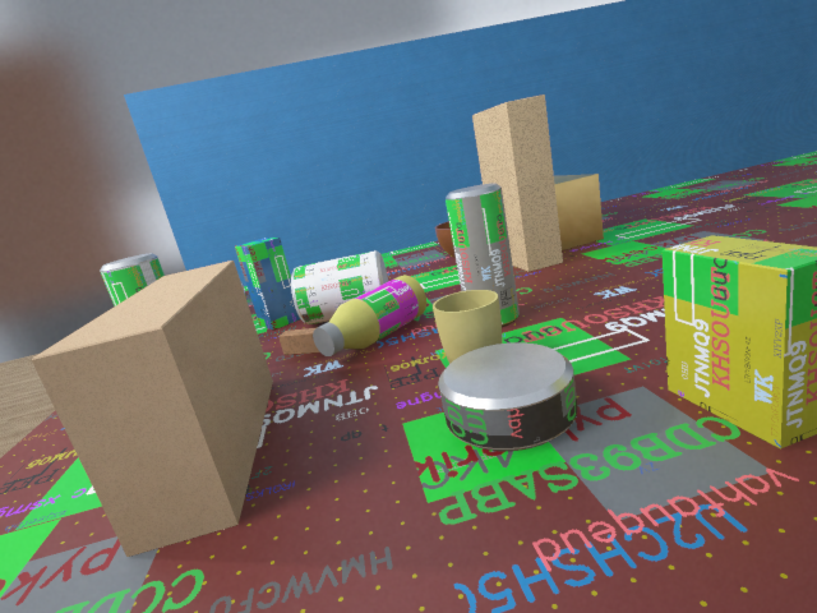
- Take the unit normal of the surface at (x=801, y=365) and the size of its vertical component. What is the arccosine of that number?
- Approx. 90 degrees
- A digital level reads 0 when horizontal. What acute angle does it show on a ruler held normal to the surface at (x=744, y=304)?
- Approx. 0 degrees
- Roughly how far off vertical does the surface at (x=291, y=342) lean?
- Approx. 1 degree
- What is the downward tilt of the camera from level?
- Approx. 17 degrees
